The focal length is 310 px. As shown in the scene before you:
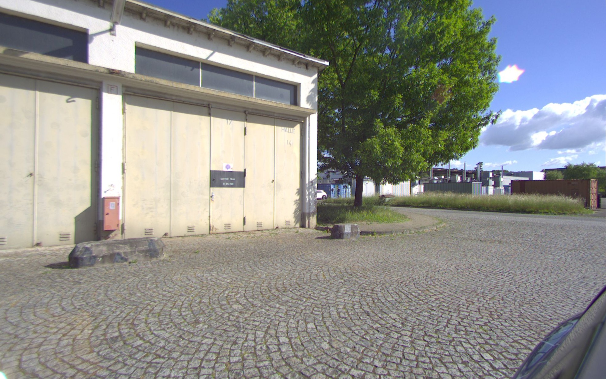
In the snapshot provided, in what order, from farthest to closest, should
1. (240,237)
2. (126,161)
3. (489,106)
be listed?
(489,106) > (240,237) > (126,161)

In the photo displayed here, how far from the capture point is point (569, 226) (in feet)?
42.8

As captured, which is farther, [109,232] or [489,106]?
[489,106]

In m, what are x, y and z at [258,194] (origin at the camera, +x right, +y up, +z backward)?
(-1.29, -0.27, -9.93)

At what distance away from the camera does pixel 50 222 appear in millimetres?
6930

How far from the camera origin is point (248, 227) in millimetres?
9699

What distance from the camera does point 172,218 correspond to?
8.39 meters

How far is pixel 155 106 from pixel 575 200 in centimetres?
2936

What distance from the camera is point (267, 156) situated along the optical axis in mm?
10113

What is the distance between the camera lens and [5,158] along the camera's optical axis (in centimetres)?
649

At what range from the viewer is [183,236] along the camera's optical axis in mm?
8509

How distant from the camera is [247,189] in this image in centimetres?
969

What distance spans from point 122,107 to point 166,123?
1.06 m

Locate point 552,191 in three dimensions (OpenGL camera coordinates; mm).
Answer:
(23476, -477, -29028)

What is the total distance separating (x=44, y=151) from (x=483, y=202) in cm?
2977

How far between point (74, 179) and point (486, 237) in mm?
11578

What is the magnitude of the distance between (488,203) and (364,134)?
64.6 ft

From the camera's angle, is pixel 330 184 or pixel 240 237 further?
pixel 330 184

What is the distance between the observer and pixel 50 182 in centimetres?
693

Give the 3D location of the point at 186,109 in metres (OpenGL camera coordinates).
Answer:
(-3.10, 2.02, -8.62)

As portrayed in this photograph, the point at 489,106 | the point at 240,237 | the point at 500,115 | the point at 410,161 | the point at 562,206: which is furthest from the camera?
the point at 562,206

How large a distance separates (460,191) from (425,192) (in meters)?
4.30
